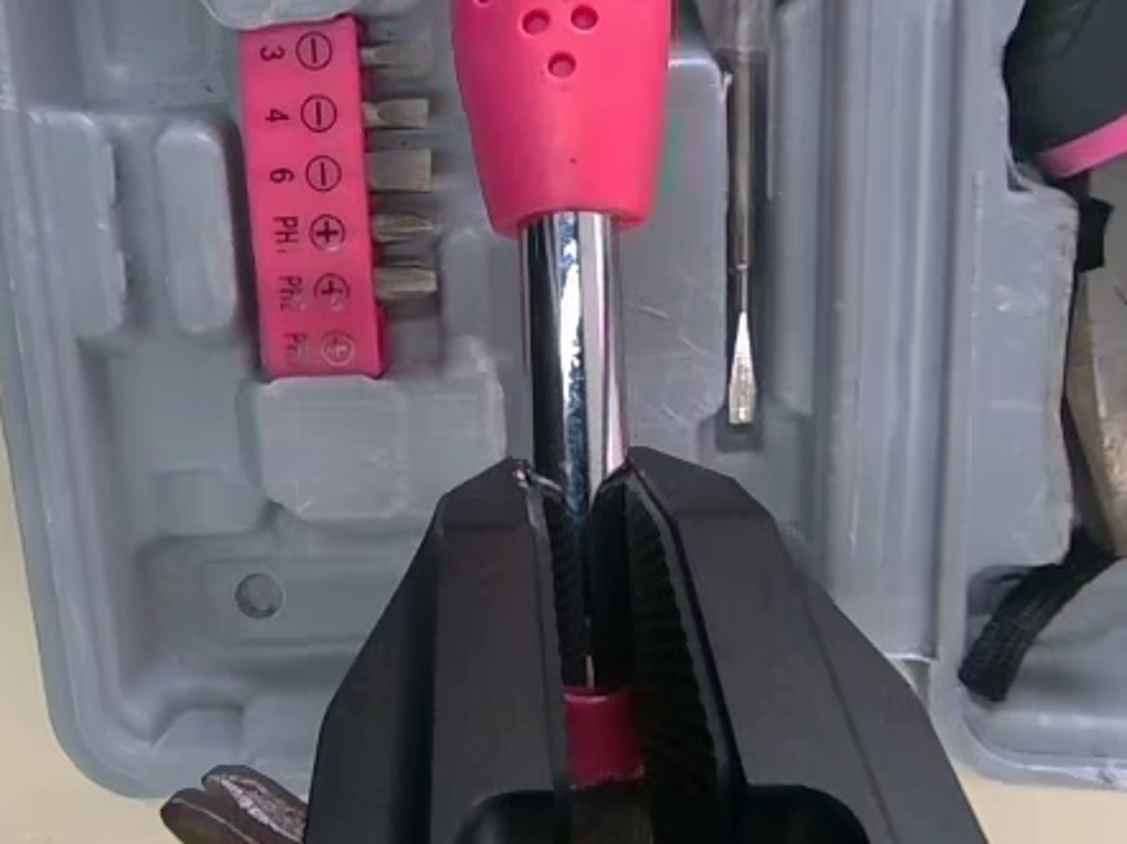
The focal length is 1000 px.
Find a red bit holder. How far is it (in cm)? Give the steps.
Position in the image: (299, 67)
Edges: (295, 27), (325, 373)
Size in the image = √((325 - 295)² + (373 - 27)²) = 347 px
Real size ≈ 4.6 cm
Depth = focal length × real size / size in the image = 1000 × 4.6 / 347 = 13.3 cm
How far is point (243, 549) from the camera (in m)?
0.153
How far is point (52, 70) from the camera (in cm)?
13.6
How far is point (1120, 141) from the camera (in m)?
0.129
